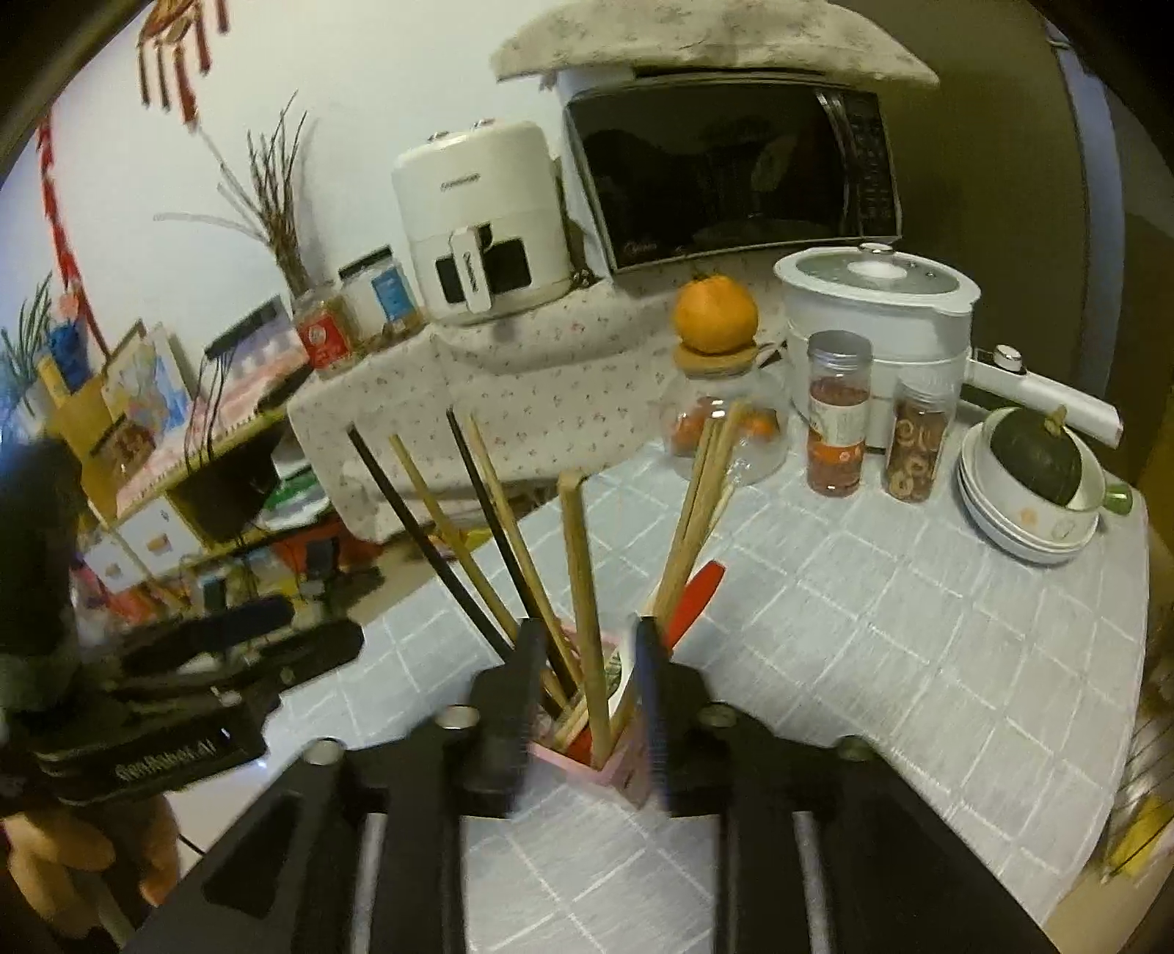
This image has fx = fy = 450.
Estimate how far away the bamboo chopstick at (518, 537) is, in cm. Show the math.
Actual size ~ 16.2 cm
Endpoints: (473, 418), (575, 689)
Apparent size = sqrt((575 - 473)**2 + (689 - 418)**2) = 290 px
Distance = focal length * actual size / apparent size = 450 * 16.2 / 290 = 25.1 cm
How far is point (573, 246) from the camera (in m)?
0.596
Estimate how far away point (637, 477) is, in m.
0.487
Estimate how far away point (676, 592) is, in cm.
20.2
